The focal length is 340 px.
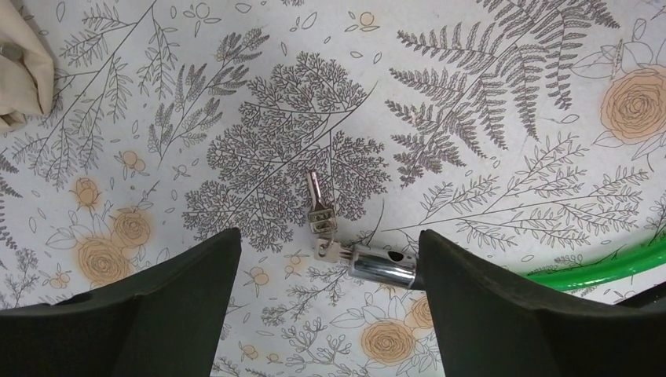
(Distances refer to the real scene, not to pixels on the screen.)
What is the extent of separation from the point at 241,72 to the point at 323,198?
91 mm

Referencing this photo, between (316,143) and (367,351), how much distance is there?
160 millimetres

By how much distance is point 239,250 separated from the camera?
159 mm

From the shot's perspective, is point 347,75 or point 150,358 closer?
point 150,358

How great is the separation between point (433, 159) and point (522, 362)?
0.489ft

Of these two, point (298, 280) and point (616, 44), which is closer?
point (616, 44)

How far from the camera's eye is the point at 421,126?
200 millimetres

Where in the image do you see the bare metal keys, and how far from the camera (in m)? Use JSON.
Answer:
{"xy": [320, 214], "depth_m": 0.220}

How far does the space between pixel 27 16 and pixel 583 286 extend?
38.4 centimetres

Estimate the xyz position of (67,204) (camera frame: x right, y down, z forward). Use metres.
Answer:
(-0.191, 0.009, 0.239)

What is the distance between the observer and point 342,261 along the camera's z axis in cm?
23.1

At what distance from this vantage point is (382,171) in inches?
8.28

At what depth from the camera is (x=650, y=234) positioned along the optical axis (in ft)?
0.677

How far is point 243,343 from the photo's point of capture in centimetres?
26.1

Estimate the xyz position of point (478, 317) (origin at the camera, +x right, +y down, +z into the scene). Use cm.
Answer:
(3.8, 3.3, 8.8)

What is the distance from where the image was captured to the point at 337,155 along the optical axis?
0.689ft

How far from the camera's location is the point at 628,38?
6.97 inches

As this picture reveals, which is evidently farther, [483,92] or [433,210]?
[433,210]
